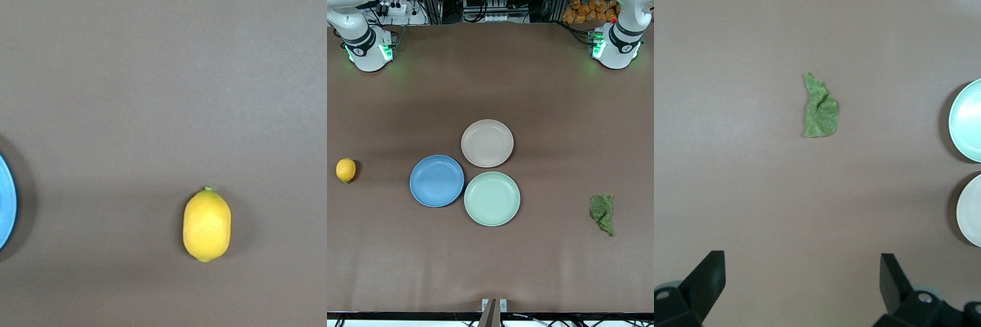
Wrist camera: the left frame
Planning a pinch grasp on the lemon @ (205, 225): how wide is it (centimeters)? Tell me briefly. Around 5.9 cm across.
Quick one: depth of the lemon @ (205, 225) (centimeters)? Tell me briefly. It's about 53.4 cm away.
